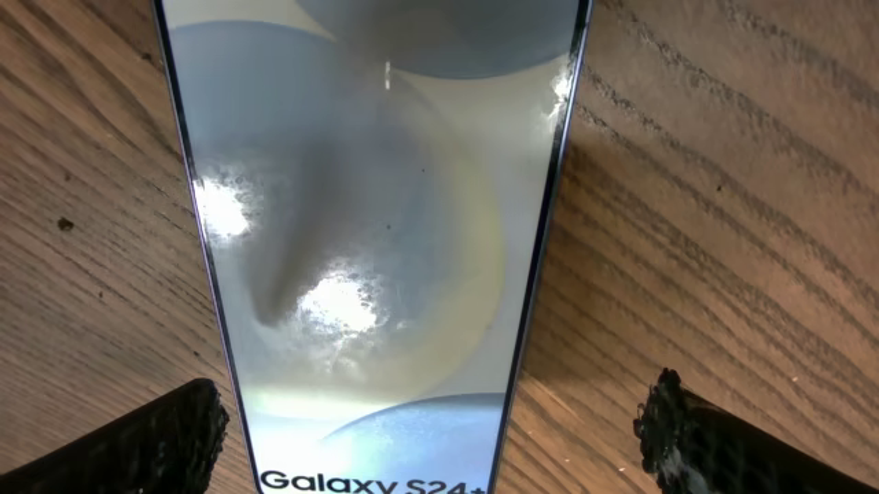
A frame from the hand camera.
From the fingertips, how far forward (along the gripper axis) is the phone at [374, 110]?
0.7 in along the approach axis.

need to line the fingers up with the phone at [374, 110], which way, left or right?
I'd say left.

